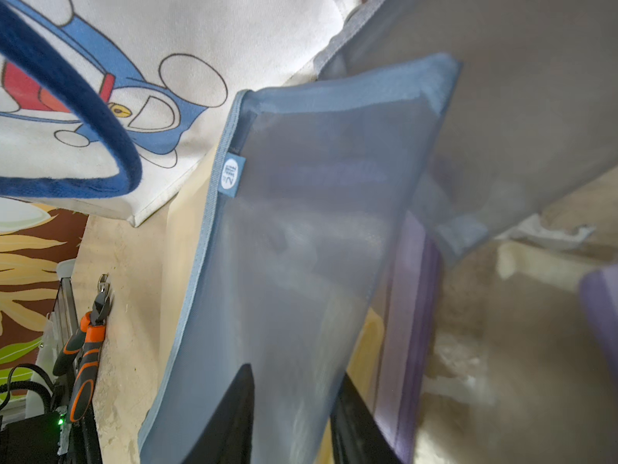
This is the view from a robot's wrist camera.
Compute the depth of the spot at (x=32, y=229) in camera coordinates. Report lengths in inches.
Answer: 17.7 inches
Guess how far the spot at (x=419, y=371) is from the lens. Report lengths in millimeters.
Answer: 109 millimeters
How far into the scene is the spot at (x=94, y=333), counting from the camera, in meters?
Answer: 0.314 meters
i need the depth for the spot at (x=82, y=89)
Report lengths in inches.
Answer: 3.8 inches
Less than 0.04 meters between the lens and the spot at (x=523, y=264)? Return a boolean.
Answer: False
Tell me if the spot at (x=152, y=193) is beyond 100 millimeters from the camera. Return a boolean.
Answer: True
